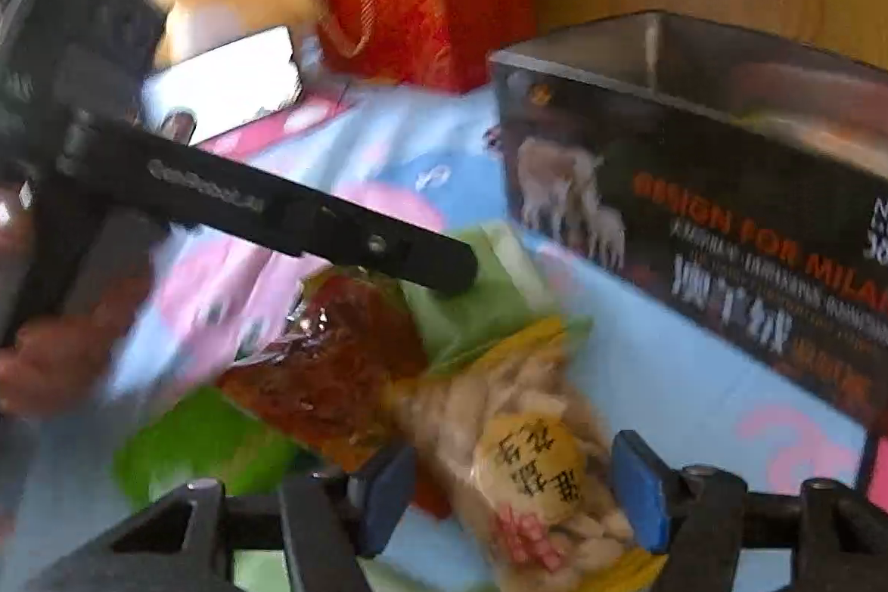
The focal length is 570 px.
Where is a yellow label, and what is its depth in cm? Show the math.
Position in the image: (530, 466)
Edge pixels: (476, 446), (582, 482)
Size in the image = √((582 − 476)² + (482 − 446)²) = 112 px
True size ≈ 2.8 cm
Distance = focal length × true size ÷ size in the image = 570 × 2.8 ÷ 112 = 14.2 cm
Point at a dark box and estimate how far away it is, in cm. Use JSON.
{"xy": [808, 203], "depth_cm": 12.3}
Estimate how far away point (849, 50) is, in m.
0.237
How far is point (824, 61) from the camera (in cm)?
17.1
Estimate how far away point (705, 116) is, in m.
0.133
